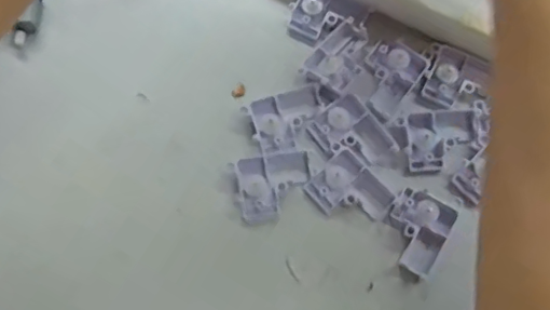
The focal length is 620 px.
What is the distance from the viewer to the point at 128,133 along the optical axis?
382 millimetres

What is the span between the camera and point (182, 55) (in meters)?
0.40

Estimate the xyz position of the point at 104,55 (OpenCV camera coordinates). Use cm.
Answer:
(-11.1, -6.4, 40.1)

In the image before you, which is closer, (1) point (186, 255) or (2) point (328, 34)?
(1) point (186, 255)

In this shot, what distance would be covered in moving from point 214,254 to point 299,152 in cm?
8.0

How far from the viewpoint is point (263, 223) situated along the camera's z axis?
0.37 meters

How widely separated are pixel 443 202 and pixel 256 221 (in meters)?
0.11

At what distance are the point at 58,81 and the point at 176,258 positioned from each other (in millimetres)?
137

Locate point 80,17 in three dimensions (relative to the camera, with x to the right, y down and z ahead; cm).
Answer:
(-12.9, -9.1, 41.0)

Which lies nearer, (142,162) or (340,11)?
(142,162)

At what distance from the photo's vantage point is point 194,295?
0.36 metres

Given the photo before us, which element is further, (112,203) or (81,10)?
(81,10)

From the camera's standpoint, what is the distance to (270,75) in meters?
0.40

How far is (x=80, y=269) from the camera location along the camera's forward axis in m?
0.36

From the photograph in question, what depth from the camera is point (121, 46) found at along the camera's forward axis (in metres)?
0.40

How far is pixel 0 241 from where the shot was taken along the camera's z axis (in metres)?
0.36

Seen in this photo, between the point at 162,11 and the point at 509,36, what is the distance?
0.24 metres

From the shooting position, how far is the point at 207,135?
380mm

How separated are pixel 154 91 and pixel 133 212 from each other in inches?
3.12

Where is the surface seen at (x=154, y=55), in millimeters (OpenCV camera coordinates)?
(-78, -65, 403)

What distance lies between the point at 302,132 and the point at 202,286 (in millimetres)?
111
